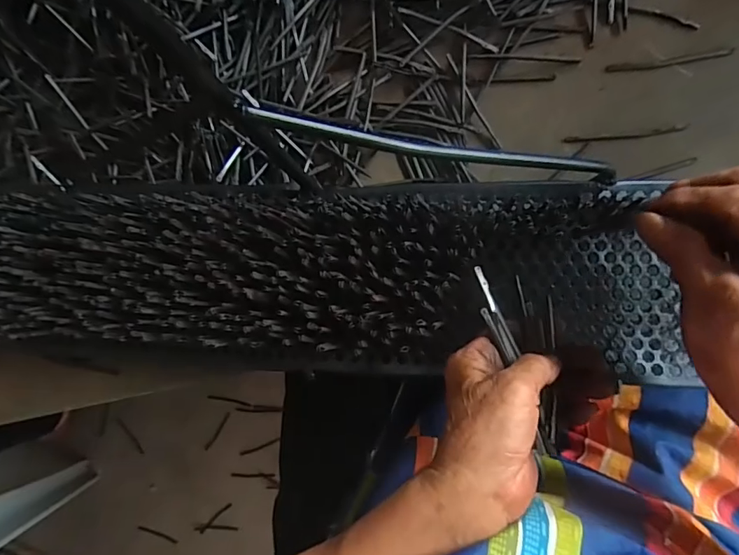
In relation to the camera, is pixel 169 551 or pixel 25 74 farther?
pixel 169 551

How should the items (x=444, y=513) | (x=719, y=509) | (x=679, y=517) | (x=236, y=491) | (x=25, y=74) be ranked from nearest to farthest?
(x=444, y=513), (x=679, y=517), (x=719, y=509), (x=25, y=74), (x=236, y=491)

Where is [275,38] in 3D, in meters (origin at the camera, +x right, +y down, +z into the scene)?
(-0.087, -0.222, 0.439)

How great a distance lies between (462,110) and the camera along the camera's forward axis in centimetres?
42.4

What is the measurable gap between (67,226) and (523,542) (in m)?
0.383

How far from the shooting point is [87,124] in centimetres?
45.9

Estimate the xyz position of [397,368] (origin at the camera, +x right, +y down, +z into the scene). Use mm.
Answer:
(22, 71, 366)

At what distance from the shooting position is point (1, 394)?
20.18 inches

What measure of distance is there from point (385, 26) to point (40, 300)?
373mm

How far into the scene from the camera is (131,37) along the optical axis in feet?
1.432

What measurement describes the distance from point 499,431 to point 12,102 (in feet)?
1.837

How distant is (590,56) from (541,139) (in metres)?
0.082

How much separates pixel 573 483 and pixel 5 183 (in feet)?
1.939

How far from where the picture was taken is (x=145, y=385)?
1.716 feet

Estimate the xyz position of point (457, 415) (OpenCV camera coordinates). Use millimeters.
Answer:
(51, 79, 271)

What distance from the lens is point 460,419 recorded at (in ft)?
0.875

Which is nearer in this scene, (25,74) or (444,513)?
(444,513)

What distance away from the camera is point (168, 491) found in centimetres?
106.6

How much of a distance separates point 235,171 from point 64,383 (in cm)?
29.8

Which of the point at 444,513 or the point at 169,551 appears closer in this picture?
the point at 444,513

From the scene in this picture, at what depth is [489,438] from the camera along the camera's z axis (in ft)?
0.828

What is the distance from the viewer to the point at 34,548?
109.4 cm

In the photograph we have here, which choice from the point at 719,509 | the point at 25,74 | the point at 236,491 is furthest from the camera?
the point at 236,491
